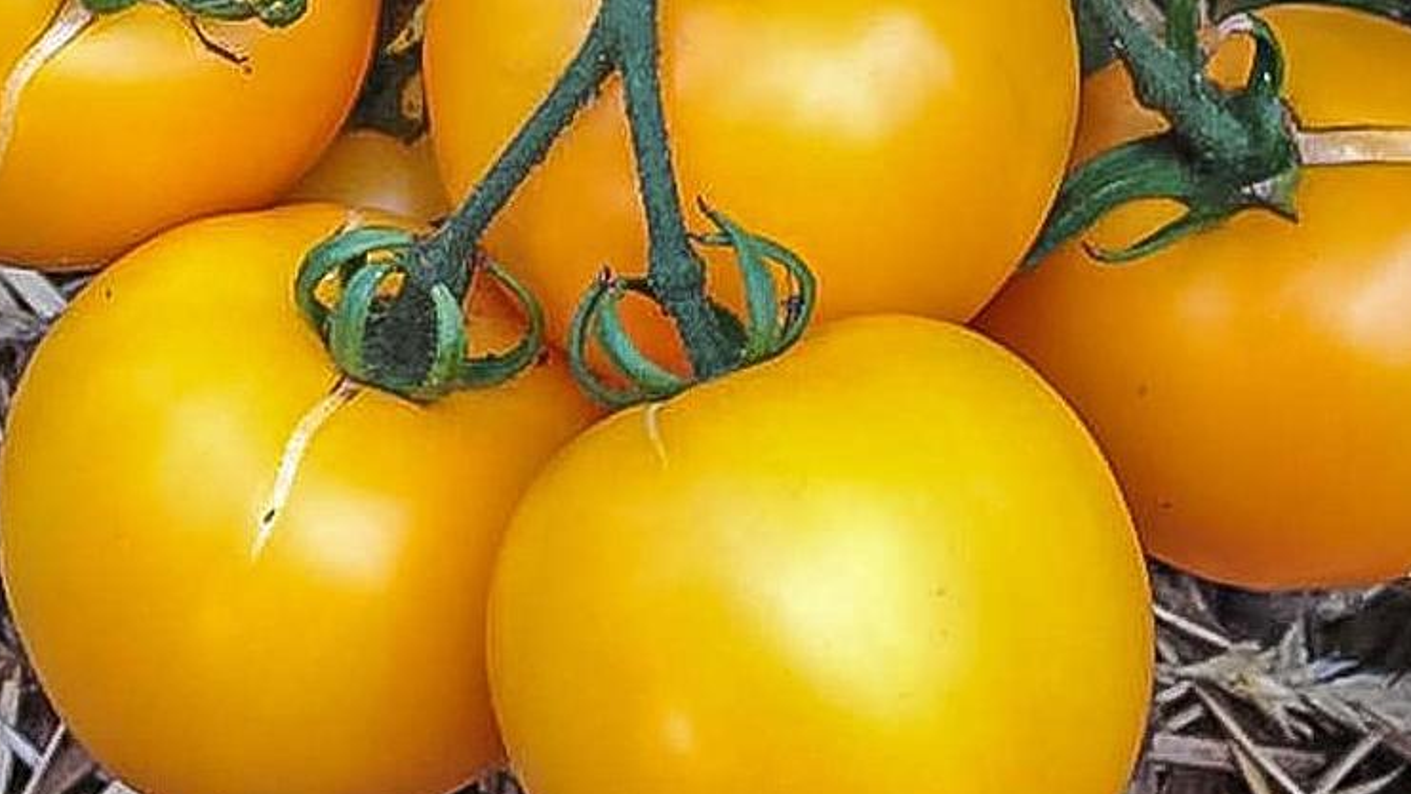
1. how far away is the ripe yellow tomato @ (827, 661) from the camera in this shot
37.2 centimetres
2. The tomato cluster @ (726, 537) is how far from the ripe yellow tomato @ (827, 661)?
1.5 centimetres
3. What's the depth to the green calyx @ (1187, 164)?
41.8 centimetres
4. How far does the camera sit from the tomato cluster?
37.3 centimetres
5. So how far away from us is the point at (214, 374) in this picture?
39.7 centimetres
6. Find the depth of the point at (1093, 292).
42.8 centimetres
7. Please report the distance between the lens and the point at (1333, 345).
41.8 centimetres
